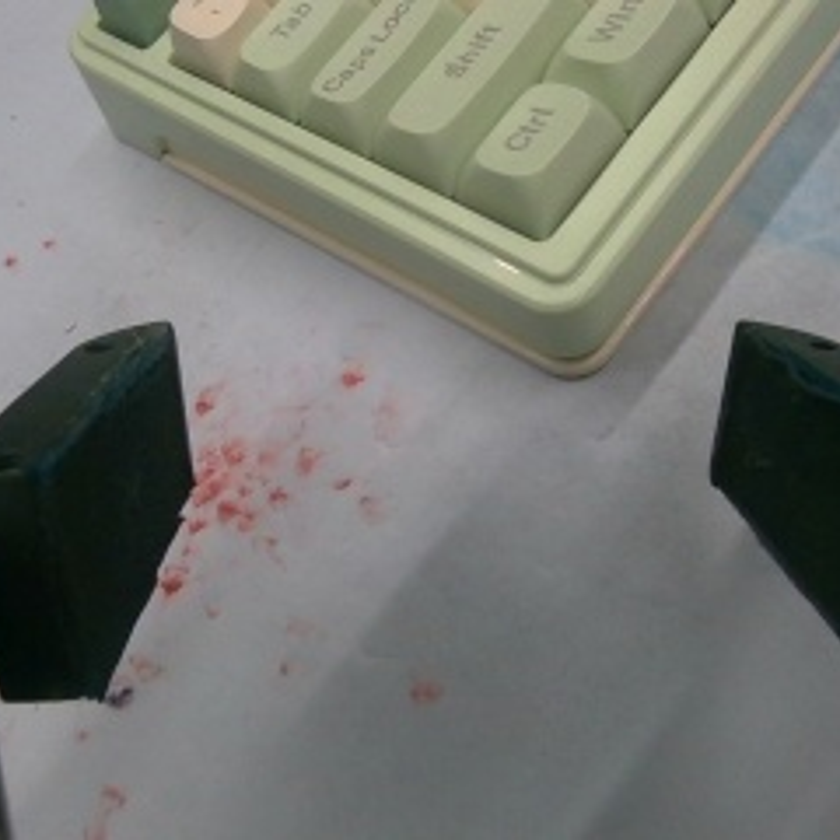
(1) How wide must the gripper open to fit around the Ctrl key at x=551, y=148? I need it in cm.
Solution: Somewhere near 2.2 centimeters.
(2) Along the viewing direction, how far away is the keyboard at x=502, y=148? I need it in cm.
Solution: It's roughly 11.5 centimeters from the lens.
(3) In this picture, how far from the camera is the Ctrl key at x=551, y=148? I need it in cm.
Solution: Somewhere near 11.2 centimeters.
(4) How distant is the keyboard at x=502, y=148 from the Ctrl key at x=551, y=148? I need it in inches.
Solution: About 0.3 inches, straight-line.
